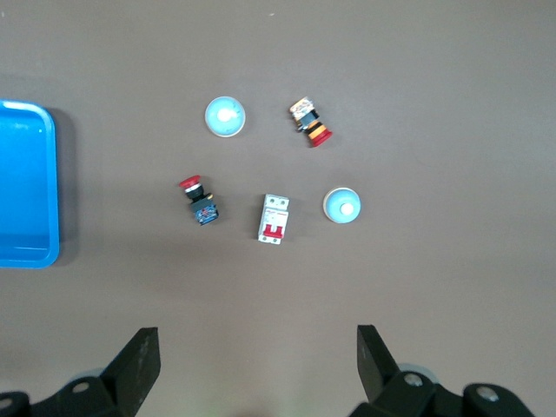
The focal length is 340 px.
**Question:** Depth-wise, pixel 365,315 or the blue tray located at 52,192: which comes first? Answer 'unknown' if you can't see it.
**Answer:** the blue tray located at 52,192

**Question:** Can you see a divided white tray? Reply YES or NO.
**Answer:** NO

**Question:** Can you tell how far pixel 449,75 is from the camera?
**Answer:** approximately 57.3 centimeters

